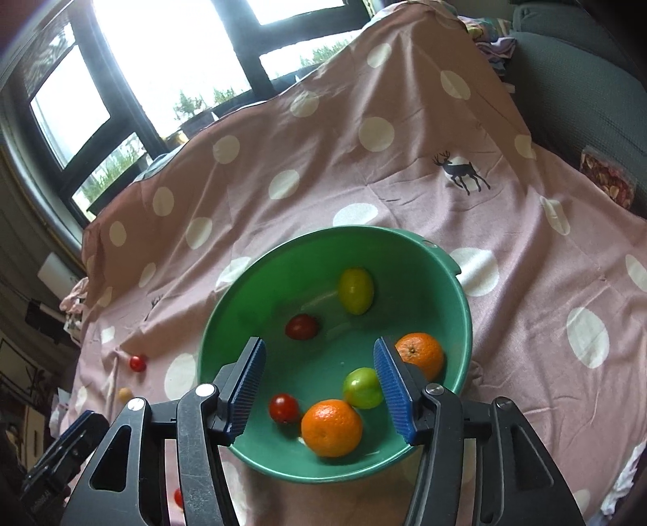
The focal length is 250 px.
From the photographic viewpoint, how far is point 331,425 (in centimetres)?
14.9

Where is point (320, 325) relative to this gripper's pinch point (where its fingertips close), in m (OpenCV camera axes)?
(-0.003, 0.012, 0.125)

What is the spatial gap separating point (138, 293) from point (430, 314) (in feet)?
1.920

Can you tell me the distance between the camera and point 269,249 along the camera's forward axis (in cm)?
37.0

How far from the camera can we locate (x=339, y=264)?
246 mm

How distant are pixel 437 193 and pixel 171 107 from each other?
4.183ft

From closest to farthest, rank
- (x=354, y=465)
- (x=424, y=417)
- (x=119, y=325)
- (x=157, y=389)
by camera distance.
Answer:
(x=424, y=417), (x=354, y=465), (x=157, y=389), (x=119, y=325)

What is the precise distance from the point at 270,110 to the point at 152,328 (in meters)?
0.504

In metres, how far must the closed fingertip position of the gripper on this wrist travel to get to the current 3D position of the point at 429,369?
0.088

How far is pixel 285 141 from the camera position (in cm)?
45.8

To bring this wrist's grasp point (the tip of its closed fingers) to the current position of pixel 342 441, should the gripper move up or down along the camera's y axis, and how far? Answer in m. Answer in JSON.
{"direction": "down", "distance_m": 0.076}

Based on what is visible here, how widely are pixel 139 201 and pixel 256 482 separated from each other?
639mm

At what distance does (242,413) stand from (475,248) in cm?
28.5

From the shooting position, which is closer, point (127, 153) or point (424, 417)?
point (424, 417)

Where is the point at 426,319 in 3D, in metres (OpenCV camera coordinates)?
(0.090, 0.036, 0.202)

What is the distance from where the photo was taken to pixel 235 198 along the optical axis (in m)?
0.462

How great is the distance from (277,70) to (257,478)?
54.21 inches

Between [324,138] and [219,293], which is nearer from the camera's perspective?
[219,293]

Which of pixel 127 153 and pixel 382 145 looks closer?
pixel 382 145

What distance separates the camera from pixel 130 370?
310 millimetres

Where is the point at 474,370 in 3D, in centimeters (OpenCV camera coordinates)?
(12.2, 7.4, 16.3)

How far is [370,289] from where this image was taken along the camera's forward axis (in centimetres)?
23.4

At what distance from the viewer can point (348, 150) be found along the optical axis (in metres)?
0.419

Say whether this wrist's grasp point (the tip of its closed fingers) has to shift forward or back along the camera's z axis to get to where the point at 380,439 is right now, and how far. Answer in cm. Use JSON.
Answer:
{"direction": "forward", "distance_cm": 3.0}

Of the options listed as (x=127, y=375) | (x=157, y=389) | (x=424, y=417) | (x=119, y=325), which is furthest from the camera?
(x=119, y=325)

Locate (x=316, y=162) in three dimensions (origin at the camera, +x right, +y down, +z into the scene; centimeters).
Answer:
(-1.1, -22.0, 43.9)

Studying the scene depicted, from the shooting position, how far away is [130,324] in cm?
40.2
